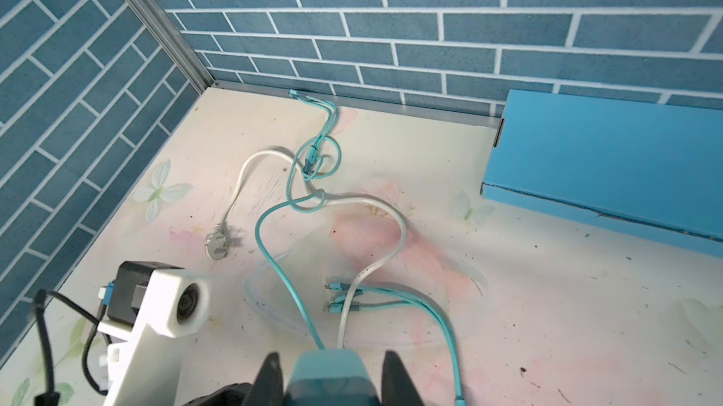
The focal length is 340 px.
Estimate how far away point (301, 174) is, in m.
0.477
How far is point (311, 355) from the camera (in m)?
0.089
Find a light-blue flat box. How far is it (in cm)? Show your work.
Position in the image: (619, 171)
Edges: (615, 231), (628, 100)
Size in pixels = √((628 - 615)² + (231 - 100)²) = 132 px
Real size ≈ 13.3 cm
Distance from the camera = focal length × real size / size in pixels = 340 × 13.3 / 132 = 34.3 cm
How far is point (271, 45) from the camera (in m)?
0.535
